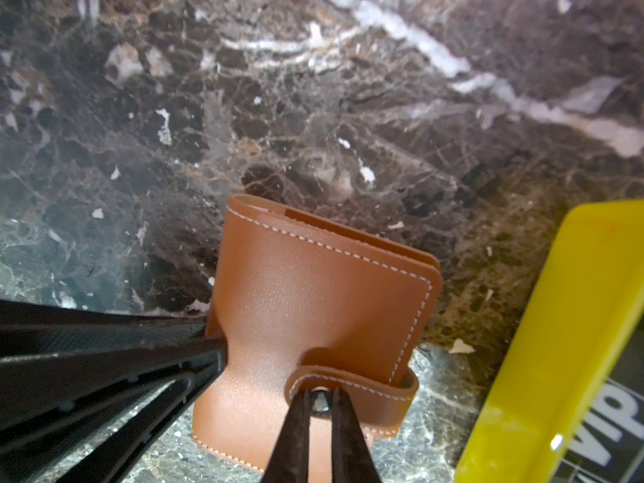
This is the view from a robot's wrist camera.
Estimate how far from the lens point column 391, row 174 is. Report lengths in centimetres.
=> The depth is 9.5 centimetres.
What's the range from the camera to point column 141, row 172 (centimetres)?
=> Estimated at 11.2 centimetres.
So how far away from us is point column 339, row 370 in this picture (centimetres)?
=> Its depth is about 9.3 centimetres.
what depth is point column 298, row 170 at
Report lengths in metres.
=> Around 0.100 metres.
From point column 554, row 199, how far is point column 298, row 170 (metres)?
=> Somewhere around 0.084 metres.
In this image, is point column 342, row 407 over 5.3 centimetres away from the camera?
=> Yes.
